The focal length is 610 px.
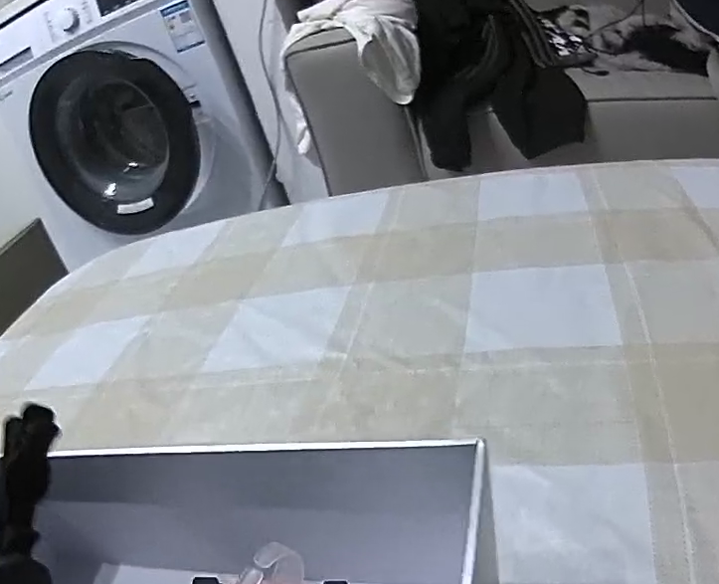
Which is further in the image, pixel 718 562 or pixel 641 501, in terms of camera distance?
pixel 641 501

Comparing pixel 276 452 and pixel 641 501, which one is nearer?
pixel 276 452

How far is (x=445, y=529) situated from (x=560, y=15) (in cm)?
132.3

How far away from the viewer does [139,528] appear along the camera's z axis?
0.19 metres

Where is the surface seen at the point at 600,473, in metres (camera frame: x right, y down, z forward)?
(0.089, 0.061, 0.204)

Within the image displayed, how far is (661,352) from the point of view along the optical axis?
0.25 metres

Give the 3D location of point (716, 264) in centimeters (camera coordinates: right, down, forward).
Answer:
(20.0, -2.7, 30.4)

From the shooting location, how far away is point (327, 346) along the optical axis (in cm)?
31.8

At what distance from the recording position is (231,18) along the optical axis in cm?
122.4

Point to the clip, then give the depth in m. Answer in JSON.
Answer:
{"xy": [22, 486], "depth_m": 0.145}

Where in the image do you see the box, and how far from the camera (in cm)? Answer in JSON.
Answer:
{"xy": [474, 545], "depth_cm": 11.6}

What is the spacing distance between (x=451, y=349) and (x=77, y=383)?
0.23 metres

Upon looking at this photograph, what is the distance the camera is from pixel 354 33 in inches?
39.00

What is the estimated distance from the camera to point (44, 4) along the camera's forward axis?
1199mm

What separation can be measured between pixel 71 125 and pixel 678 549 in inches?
59.98

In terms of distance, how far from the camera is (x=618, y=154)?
0.98m

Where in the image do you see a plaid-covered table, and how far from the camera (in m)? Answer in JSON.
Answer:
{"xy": [653, 396], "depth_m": 0.230}

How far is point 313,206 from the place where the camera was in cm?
51.1

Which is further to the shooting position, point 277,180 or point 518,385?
point 277,180

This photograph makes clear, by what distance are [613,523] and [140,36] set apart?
4.384ft
